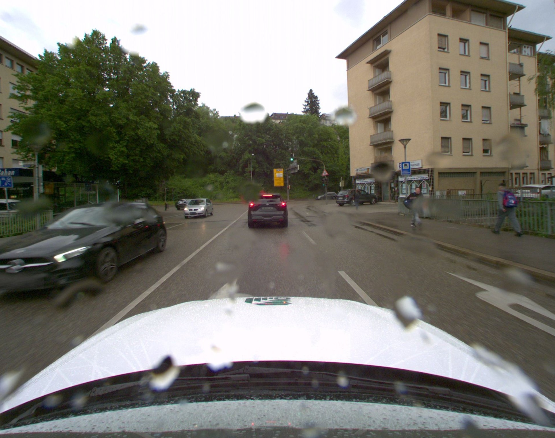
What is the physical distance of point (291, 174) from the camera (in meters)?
61.0

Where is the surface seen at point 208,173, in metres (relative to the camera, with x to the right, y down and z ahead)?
(-16.97, -10.93, 66.17)

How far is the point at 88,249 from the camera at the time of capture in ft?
16.1

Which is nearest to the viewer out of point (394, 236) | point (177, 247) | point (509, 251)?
point (509, 251)

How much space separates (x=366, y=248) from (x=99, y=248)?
6.17 meters

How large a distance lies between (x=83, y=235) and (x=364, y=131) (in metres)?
30.3

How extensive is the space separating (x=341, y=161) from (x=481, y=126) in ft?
124

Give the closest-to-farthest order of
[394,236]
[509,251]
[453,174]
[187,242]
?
[509,251] → [187,242] → [394,236] → [453,174]

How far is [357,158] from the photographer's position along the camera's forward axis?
1257 inches

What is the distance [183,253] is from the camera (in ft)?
24.0

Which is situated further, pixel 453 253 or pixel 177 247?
pixel 177 247

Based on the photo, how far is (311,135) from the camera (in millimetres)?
65818

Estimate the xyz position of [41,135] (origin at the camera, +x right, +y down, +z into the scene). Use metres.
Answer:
(-18.48, -6.44, 20.34)

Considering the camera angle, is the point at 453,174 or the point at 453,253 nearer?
the point at 453,253

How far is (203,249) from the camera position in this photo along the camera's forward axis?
25.5 ft

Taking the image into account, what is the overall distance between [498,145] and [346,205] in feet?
46.6

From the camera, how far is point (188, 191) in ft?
185

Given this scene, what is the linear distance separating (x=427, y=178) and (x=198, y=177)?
54337mm

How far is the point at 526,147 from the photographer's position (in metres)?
31.2

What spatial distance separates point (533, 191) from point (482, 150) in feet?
24.7

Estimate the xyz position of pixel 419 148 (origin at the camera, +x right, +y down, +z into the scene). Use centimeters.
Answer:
(1218, -607, 2420)

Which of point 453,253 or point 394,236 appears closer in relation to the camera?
point 453,253

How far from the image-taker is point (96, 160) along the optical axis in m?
21.8
